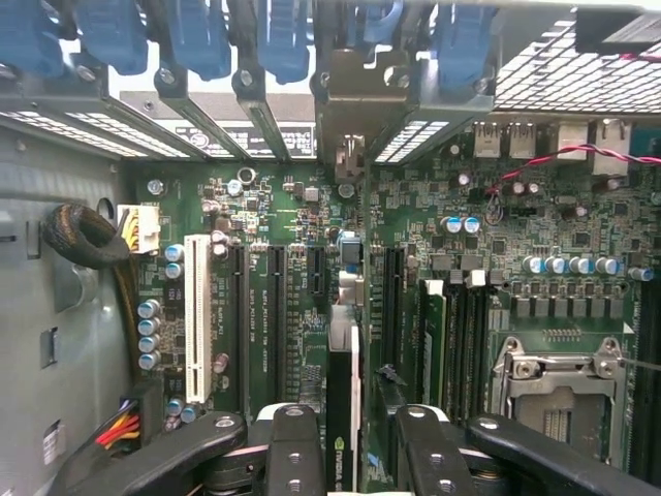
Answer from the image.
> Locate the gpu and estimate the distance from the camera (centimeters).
column 341, row 413, 13.5 cm
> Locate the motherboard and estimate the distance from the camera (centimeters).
column 435, row 237, 21.7 cm
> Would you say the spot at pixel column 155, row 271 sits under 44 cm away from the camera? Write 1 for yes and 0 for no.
1
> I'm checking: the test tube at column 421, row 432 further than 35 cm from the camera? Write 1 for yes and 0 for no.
This photo doesn't show any test tube.
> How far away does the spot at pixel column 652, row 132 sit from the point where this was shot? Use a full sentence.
Looking through the camera, the spot at pixel column 652, row 132 is about 20.9 cm away.
